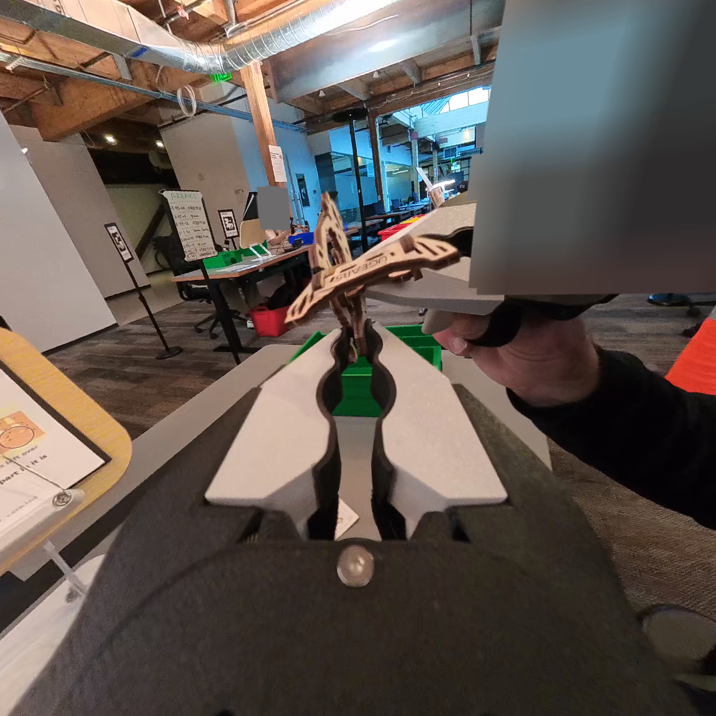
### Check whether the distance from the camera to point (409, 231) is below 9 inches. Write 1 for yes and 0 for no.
1

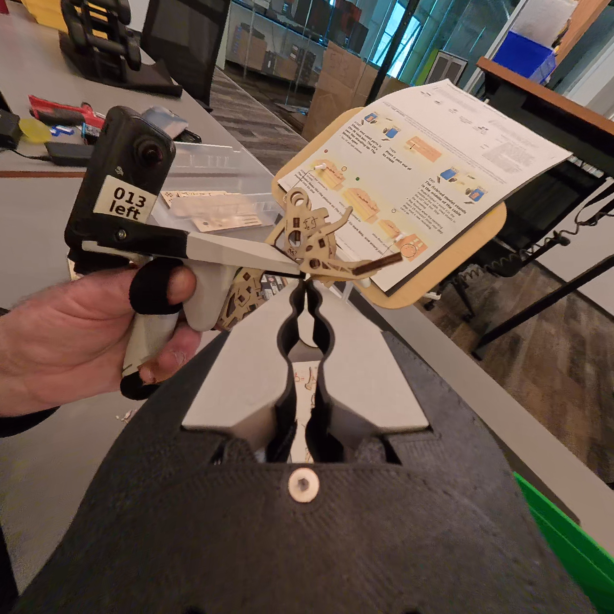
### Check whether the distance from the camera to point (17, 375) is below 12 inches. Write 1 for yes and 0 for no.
1

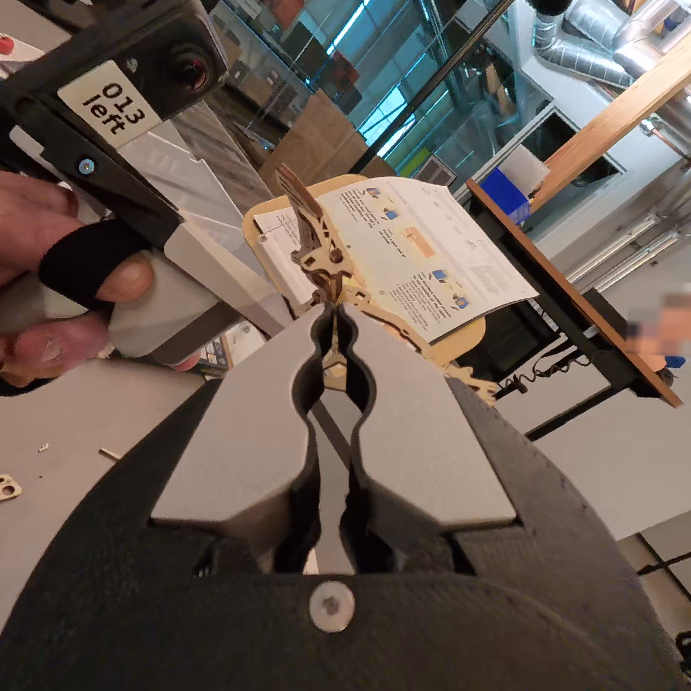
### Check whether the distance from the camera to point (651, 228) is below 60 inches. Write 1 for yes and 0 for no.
0

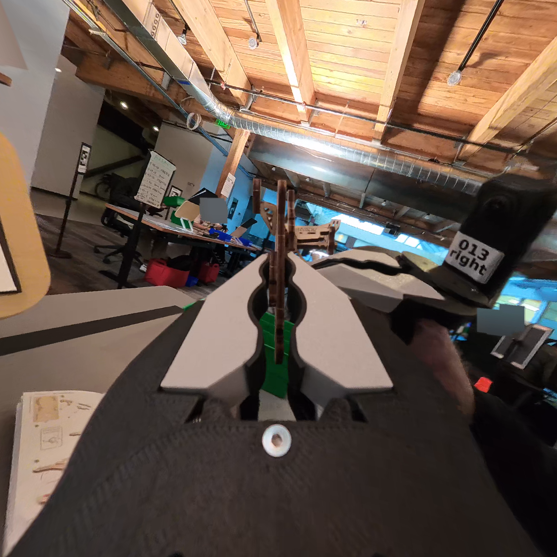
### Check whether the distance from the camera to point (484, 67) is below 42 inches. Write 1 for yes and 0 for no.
0

